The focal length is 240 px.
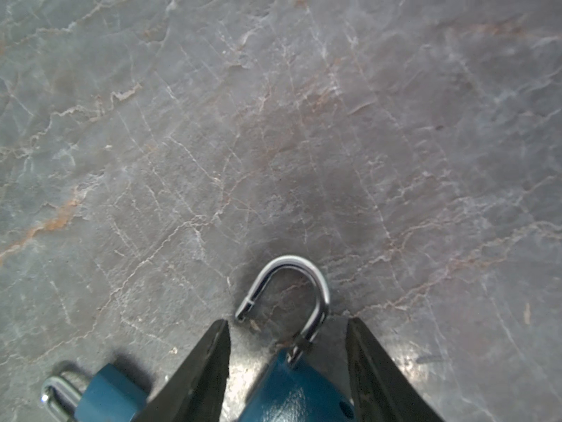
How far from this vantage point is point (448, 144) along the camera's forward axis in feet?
0.293

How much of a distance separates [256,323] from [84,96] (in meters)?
0.130

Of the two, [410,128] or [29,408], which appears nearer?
[410,128]

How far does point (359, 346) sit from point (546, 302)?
0.074 m

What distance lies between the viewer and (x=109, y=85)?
0.113 m

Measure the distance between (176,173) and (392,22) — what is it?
0.109m

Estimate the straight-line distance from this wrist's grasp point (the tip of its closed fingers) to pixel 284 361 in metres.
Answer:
0.010

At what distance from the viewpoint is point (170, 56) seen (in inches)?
4.21

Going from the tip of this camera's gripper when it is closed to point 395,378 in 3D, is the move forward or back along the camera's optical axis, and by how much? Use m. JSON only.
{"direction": "back", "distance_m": 0.031}

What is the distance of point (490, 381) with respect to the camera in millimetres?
91

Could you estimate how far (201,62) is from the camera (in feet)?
0.343

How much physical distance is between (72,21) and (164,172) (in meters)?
0.084

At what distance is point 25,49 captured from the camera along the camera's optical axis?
119mm

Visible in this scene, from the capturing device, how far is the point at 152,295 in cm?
11.4

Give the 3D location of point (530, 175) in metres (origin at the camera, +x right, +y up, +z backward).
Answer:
(0.094, 0.012, -0.085)

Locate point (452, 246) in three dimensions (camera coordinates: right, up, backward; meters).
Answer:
(0.068, -0.013, -0.091)

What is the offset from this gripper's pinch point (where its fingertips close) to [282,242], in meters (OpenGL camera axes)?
(-0.001, 0.035, -0.006)

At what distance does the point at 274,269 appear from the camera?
0.339 ft

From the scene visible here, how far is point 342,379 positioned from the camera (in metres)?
0.101

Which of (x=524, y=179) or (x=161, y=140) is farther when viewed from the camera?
(x=161, y=140)

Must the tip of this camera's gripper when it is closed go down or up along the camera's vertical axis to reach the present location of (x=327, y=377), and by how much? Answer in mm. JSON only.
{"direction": "down", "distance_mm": 19}

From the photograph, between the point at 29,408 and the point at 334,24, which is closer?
the point at 334,24

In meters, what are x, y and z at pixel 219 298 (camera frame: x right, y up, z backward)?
(-0.027, -0.036, -0.108)

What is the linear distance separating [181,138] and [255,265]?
0.063 metres

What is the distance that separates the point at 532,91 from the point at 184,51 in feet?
0.464
